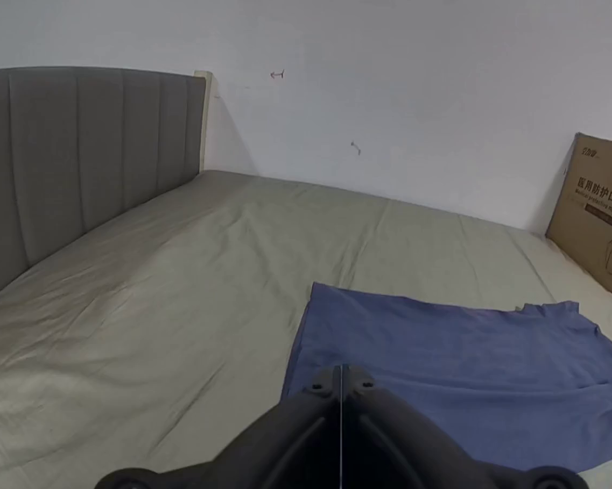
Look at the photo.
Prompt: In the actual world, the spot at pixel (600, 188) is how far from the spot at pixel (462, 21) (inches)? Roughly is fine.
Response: Close to 32 inches.

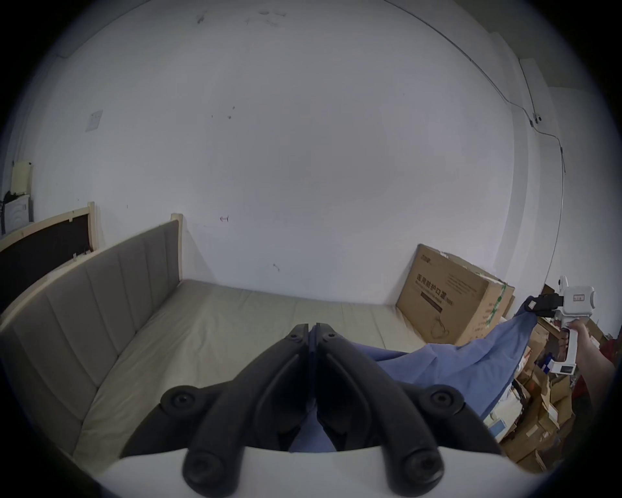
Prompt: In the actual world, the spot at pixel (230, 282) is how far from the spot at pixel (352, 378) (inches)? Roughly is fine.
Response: Close to 43 inches.

